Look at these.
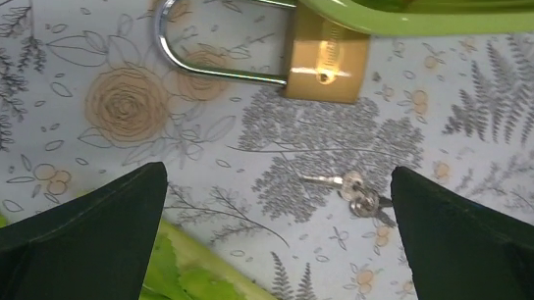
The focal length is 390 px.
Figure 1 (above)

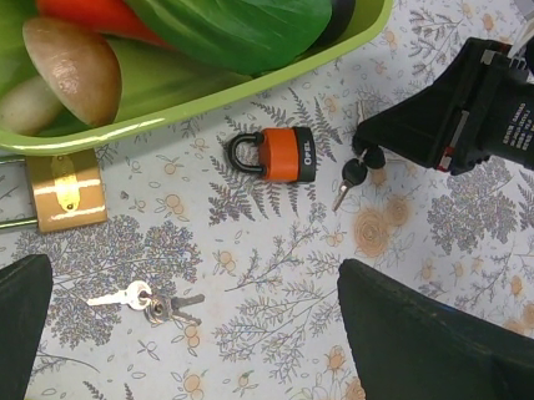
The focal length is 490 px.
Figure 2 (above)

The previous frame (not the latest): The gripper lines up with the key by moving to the right.
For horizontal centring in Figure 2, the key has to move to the right.
